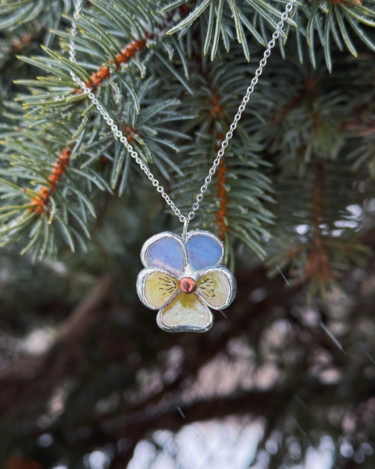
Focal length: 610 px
I want the one farther from the camera, the cream petal at (185, 314) or the spot at pixel (333, 226). The spot at pixel (333, 226).
How much distance separates the camera from the blue petal at (166, 255), in mm? 168 millimetres.
Please give distance of the cream petal at (185, 314) from the spot at pixel (158, 279). Report lengths in mm. 12 millimetres.
Can you estimate how far the blue petal at (166, 255) is from the spot at pixel (331, 162), in mm? 65 millimetres.
I need the depth offset of the spot at pixel (331, 162) relative to the pansy flower pendant at (185, 279), please. Report lengths in mm. 27 millimetres.
Guess how far the spot at pixel (9, 190) is from the lens. Report lengths in mm. 165 millimetres.
Is distance camera to the spot at pixel (158, 279) smaller than 200 millimetres? (Y/N) Y.
